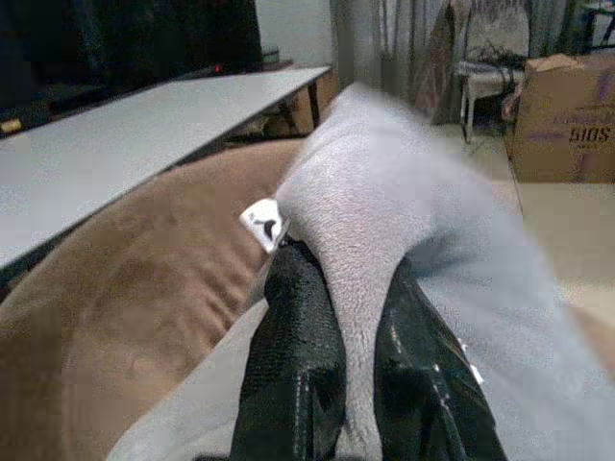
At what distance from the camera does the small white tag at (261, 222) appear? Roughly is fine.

22 inches

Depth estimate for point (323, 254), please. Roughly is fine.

3 inches

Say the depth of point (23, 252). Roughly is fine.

18 inches

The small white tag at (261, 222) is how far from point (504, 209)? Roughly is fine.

18 inches

